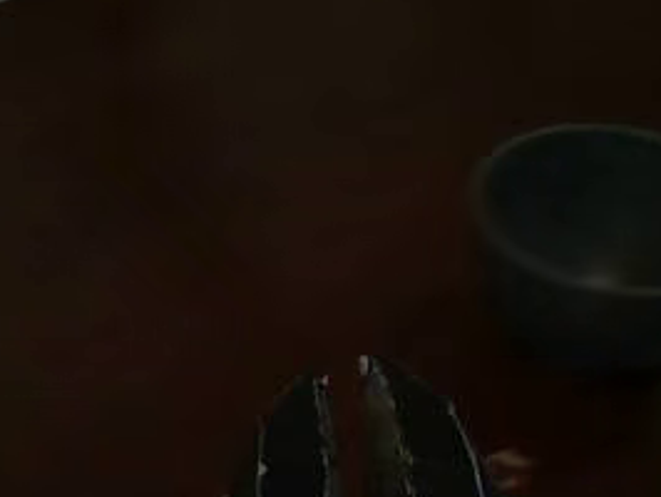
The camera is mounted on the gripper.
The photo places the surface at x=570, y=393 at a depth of 37 centimeters.
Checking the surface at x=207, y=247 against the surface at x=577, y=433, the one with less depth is the surface at x=577, y=433.
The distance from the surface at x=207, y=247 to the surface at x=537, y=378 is 14 centimeters.
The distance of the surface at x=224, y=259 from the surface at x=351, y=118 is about 12 centimeters.
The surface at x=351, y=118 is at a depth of 50 centimeters.
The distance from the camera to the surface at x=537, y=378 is 37 centimeters.
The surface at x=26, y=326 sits 39 centimeters from the camera.
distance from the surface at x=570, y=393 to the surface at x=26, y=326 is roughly 20 centimeters
